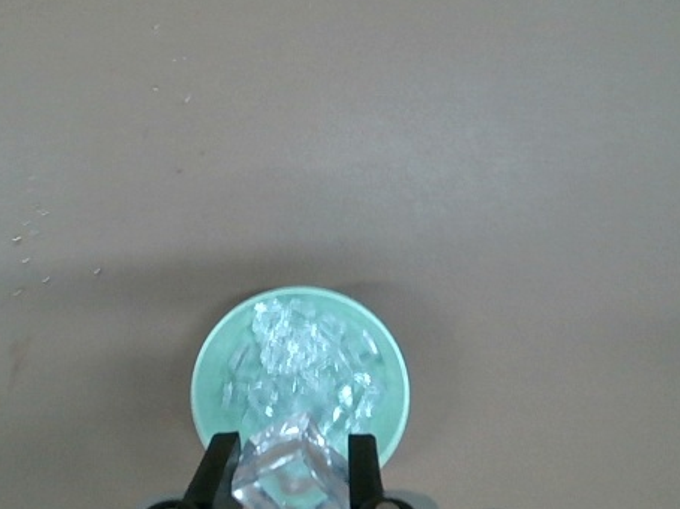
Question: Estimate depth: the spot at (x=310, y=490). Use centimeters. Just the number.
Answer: 18.1

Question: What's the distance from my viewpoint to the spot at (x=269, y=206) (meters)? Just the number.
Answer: 0.399

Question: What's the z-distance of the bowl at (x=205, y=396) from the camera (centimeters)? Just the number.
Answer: 36.8

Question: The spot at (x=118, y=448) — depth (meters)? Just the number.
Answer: 0.410

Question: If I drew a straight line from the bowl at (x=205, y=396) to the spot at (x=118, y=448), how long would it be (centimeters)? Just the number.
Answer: 9.7

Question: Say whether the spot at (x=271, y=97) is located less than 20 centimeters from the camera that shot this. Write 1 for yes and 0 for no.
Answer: 0

